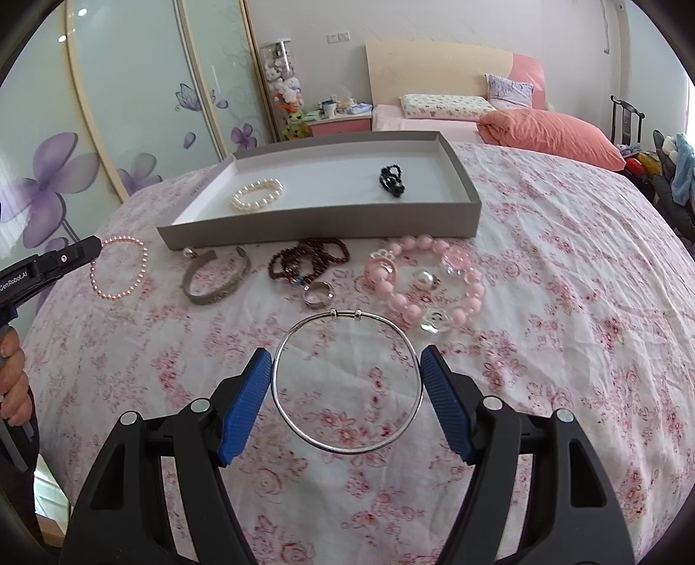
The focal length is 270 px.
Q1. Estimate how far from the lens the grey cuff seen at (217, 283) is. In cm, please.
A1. 21.6

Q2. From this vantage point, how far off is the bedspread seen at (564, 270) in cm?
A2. 16.9

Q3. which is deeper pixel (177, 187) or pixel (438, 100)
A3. pixel (438, 100)

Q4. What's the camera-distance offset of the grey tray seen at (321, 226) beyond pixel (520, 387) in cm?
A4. 9.8

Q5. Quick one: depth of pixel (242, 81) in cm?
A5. 146.1

